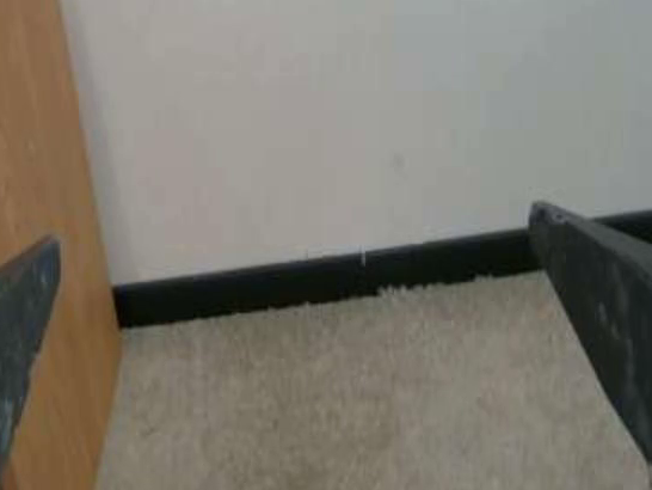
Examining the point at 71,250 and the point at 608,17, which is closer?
the point at 71,250

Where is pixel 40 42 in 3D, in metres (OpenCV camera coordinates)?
(-0.283, -0.150, 0.539)

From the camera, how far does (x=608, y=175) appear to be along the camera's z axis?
869 mm

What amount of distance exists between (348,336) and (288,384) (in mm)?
107

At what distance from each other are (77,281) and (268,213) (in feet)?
0.903

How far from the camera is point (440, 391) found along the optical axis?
2.407 ft

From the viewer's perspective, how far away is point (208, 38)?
695mm

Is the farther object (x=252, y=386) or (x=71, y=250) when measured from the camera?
(x=252, y=386)

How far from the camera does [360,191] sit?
81.1 cm

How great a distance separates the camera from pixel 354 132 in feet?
2.549

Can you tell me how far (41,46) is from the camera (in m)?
0.544

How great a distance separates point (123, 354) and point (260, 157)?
0.276 meters

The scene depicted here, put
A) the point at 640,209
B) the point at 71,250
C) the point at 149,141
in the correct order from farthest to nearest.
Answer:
the point at 640,209, the point at 149,141, the point at 71,250

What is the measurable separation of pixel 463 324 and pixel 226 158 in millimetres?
359

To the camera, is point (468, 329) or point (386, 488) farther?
point (468, 329)

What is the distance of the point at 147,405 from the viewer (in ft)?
2.362

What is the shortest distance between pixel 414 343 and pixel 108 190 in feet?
1.414

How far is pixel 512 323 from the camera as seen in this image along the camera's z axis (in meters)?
0.817

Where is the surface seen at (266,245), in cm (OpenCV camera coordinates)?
(-8.4, 0.0, 81.9)

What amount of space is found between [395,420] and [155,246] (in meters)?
0.356

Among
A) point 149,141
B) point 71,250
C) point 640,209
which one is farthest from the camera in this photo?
point 640,209

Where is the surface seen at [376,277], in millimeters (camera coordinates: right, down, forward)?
(70, 34, 864)

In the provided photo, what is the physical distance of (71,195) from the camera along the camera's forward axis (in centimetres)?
60.6
